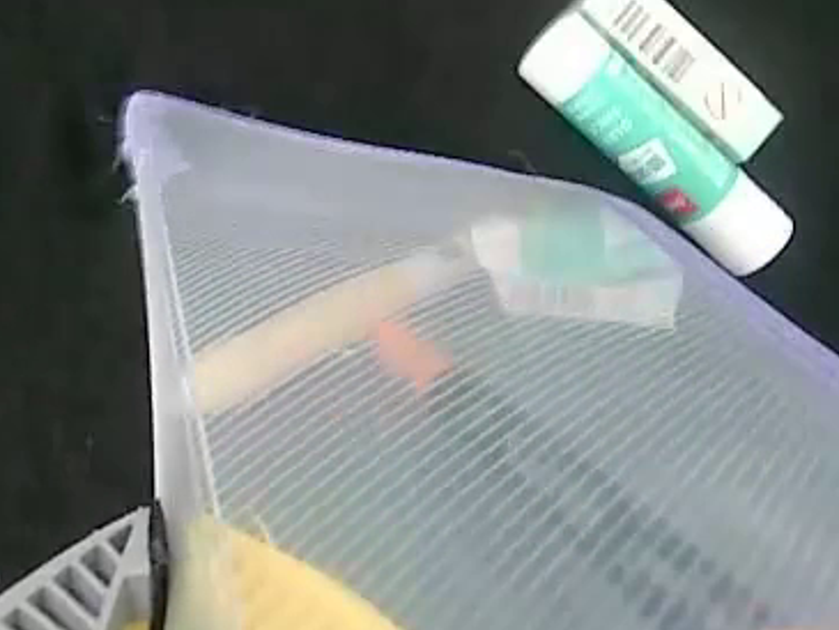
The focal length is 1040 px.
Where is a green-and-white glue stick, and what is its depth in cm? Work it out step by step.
Pixel: (573, 67)
Opposite edges: (541, 36), (770, 256)
Span in pixels = sqrt((770 - 541)^2 + (256 - 36)^2) = 318 px
Actual span: about 9.1 cm
Depth = focal length * actual span / span in pixels = 1040 * 9.1 / 318 = 29.8 cm
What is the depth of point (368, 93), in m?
0.27
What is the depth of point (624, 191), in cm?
28.2
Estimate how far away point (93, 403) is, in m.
0.27
